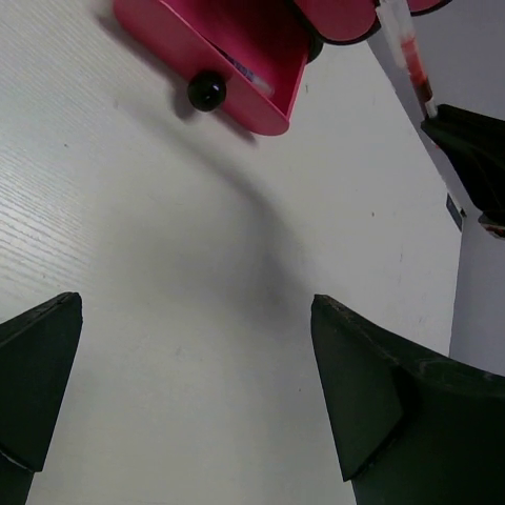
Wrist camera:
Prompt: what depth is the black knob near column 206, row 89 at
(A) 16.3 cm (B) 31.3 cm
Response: (B)

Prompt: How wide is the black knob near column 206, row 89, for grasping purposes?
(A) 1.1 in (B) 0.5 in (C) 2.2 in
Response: (A)

